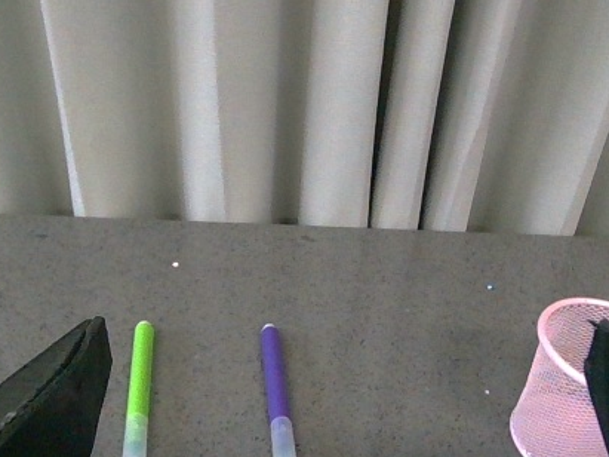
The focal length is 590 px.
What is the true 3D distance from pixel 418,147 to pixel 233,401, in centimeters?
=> Just about 32.6cm.
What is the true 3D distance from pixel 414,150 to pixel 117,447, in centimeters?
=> Just about 40.1cm.
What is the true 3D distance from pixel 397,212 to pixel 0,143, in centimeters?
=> Just about 43.9cm.
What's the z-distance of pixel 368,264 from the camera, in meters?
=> Somewhere near 0.614m.
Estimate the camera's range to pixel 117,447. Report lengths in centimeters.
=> 40.4cm or so.
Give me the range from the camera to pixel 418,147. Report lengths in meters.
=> Close to 0.621m.
